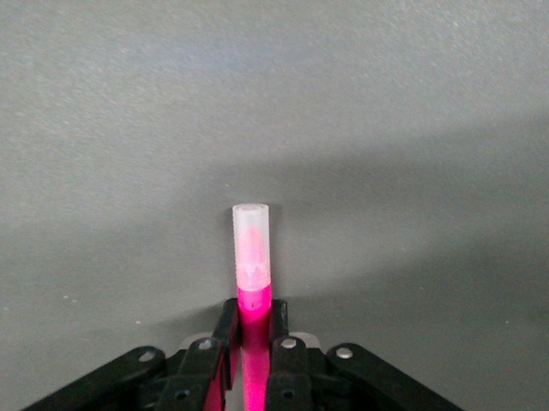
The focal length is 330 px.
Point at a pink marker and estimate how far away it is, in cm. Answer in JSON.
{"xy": [250, 217], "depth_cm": 13.4}
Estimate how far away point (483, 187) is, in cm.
15.0
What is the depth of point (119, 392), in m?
0.096
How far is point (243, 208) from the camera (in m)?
0.138
